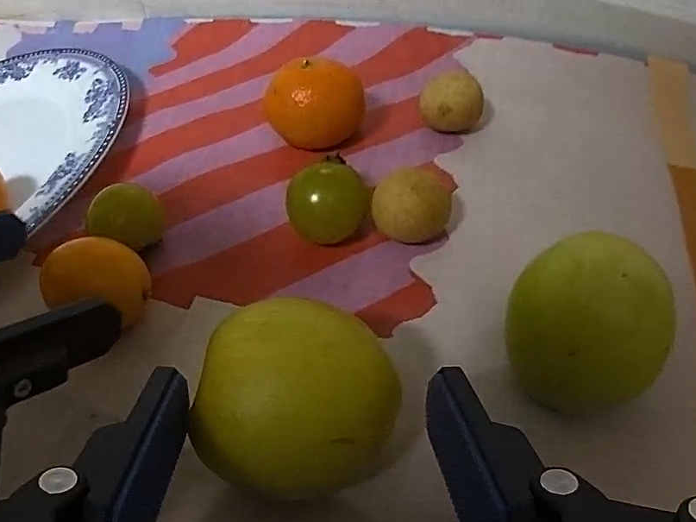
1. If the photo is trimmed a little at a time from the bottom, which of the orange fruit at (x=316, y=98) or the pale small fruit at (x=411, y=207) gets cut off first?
the pale small fruit
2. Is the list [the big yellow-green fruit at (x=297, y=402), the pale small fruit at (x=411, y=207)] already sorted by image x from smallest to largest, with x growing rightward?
yes
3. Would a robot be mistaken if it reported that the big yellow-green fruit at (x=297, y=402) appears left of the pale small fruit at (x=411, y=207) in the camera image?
no
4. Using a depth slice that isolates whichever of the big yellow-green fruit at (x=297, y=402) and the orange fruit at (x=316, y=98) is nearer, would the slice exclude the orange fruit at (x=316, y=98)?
yes
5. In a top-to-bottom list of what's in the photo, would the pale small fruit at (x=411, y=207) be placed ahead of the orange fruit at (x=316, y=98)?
no
